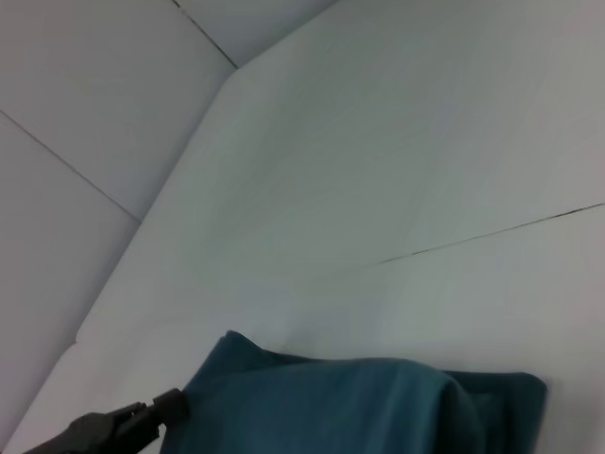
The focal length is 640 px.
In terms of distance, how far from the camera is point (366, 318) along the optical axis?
1.485 ft

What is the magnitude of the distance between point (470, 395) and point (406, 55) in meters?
0.451

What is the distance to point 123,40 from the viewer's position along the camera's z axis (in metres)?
1.048

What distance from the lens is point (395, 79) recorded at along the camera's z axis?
26.58 inches

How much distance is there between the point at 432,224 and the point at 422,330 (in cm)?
9.4

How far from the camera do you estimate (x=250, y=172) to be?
0.800 metres

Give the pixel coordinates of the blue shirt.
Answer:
(357,417)

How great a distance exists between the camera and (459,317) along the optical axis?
39.2 centimetres

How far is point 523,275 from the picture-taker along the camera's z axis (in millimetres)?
378

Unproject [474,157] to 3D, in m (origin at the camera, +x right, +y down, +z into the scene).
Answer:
(0.131, -0.053, 0.487)

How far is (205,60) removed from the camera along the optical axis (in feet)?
3.813

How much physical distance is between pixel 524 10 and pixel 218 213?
41.1cm

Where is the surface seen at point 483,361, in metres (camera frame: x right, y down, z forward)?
(0.101, 0.075, 0.358)

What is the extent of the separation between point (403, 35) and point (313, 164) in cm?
19.3

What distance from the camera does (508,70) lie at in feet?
1.749

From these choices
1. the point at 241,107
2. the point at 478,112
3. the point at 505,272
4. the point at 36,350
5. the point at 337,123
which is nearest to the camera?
the point at 505,272

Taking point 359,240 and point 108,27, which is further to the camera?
point 108,27

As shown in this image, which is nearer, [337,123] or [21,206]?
[337,123]
